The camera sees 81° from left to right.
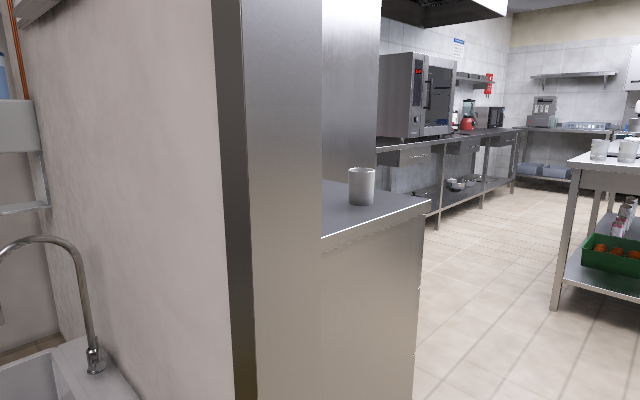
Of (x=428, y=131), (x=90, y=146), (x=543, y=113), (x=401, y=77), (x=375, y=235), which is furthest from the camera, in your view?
(x=543, y=113)

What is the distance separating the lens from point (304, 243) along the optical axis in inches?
24.61

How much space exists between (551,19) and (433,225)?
4.01 m

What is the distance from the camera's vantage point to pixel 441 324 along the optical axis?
208.7cm

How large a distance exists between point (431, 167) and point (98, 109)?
13.995 feet

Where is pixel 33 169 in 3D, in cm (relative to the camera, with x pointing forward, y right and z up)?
(173.8, -133.3, 14.2)

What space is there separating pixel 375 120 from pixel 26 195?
75.25 inches

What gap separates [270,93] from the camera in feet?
1.71

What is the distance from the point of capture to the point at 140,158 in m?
0.82

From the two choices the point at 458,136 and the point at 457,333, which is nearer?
the point at 457,333

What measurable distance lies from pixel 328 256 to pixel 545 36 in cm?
631.4

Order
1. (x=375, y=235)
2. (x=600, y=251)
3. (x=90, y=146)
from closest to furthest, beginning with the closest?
(x=375, y=235)
(x=90, y=146)
(x=600, y=251)

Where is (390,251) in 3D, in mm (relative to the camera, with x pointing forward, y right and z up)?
(1046, 197, -144)

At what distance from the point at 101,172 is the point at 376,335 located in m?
0.89

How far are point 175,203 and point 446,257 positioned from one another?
2.67 meters

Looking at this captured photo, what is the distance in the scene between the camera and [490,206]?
15.028 ft

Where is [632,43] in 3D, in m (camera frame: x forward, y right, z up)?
(4.907, 4.106, 2.056)

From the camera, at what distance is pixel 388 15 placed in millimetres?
3558

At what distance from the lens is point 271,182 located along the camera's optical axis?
1.809 ft

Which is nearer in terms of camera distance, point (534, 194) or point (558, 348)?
point (558, 348)

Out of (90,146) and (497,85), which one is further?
(497,85)

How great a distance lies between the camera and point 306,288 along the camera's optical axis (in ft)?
2.13

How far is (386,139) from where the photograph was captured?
10.831ft
